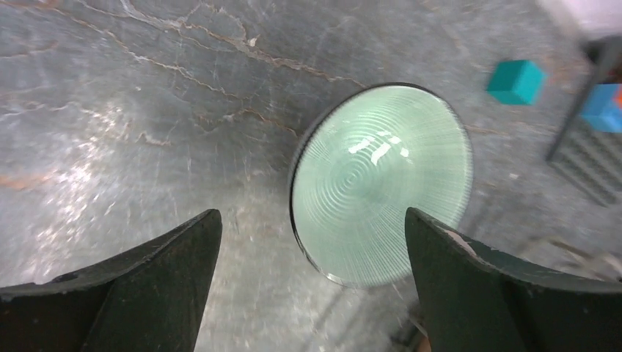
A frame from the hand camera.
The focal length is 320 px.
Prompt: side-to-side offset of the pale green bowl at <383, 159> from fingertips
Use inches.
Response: right by 1.7

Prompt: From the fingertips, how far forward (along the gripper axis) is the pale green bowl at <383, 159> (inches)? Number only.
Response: 2.1

